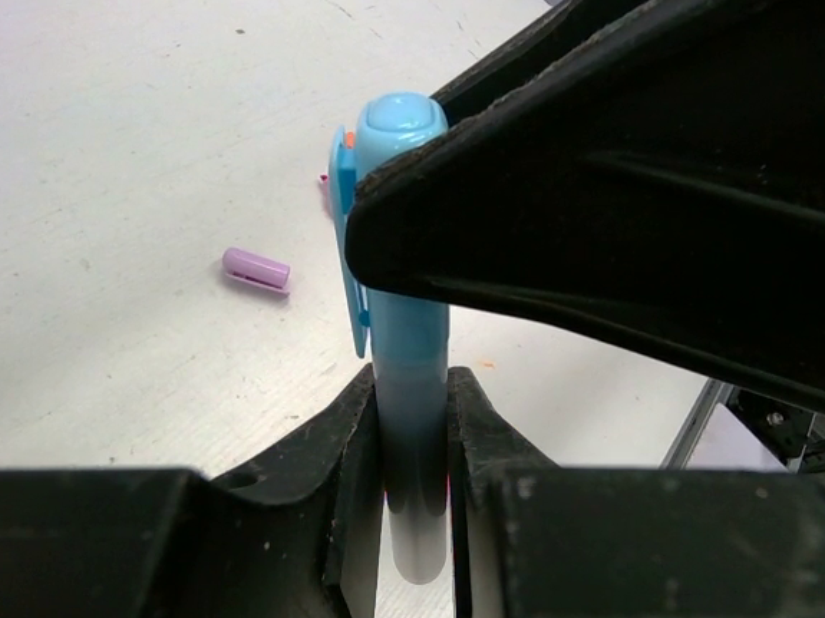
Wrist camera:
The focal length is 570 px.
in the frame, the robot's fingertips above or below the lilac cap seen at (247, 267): below
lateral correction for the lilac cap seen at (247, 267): 113 mm to the left
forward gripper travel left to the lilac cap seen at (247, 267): 157 mm
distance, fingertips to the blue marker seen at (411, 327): 55 mm
